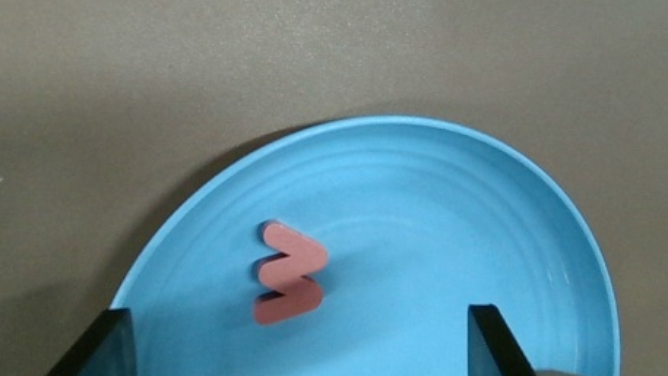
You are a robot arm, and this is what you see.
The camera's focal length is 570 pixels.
tool tip to the blue plate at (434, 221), distance please
Tell me briefly. -> Close to 7.6 centimeters.
